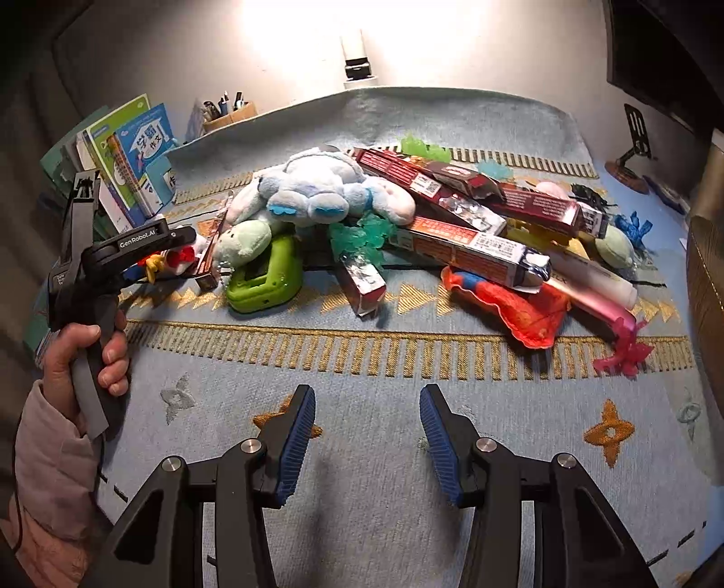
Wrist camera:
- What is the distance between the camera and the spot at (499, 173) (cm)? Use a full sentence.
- The spot at (499, 173) is at a depth of 24.9 centimeters.
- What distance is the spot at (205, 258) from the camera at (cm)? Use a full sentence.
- The spot at (205, 258) has a depth from the camera of 23.8 centimeters.
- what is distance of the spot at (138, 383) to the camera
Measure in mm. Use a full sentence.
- From the lens, the spot at (138, 383) is about 188 millimeters away.
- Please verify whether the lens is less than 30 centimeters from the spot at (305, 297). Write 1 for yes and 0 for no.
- 1
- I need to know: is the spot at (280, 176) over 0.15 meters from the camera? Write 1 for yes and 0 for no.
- 1
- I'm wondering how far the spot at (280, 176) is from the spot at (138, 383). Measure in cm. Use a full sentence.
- The segment joining the spot at (138, 383) and the spot at (280, 176) has a length of 22.2 centimeters.
